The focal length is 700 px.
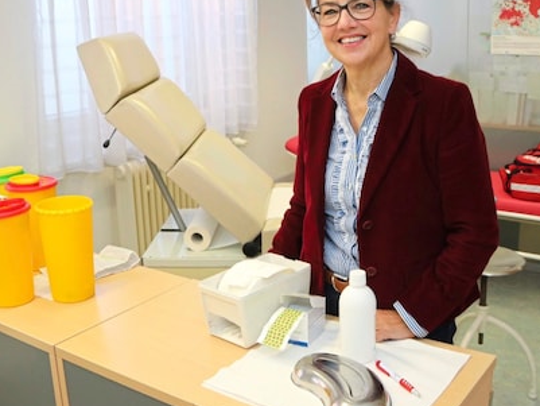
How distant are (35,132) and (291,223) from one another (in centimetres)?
166

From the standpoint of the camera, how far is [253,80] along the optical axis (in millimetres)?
4234

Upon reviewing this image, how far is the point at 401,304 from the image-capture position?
155 cm

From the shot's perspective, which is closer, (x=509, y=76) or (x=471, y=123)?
(x=471, y=123)

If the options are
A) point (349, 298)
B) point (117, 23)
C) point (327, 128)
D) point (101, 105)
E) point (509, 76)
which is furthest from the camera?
point (509, 76)

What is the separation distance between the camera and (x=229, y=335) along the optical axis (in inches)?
61.5

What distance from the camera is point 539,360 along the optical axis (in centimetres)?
308

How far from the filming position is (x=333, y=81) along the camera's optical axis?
1.70 meters

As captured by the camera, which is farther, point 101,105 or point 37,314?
point 101,105

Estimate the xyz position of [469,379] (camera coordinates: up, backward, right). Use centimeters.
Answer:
(-34, -137, 39)

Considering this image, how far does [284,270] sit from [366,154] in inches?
12.6

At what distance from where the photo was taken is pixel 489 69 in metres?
4.01

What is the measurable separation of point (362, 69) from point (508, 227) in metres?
2.86

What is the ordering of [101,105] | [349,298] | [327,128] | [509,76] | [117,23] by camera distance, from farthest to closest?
[509,76], [117,23], [101,105], [327,128], [349,298]

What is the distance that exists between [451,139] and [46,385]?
106cm

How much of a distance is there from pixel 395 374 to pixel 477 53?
3.04 metres

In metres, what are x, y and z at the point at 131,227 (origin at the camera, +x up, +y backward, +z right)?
(-0.12, -3.58, -0.70)

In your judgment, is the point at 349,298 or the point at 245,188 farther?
the point at 245,188

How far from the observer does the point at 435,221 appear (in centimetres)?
158

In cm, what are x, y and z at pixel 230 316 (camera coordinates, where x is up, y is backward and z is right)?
(-24, -152, -8)

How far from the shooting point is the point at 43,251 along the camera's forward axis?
1.97 meters

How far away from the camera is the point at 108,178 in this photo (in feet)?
11.5

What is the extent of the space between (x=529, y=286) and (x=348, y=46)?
2787 millimetres
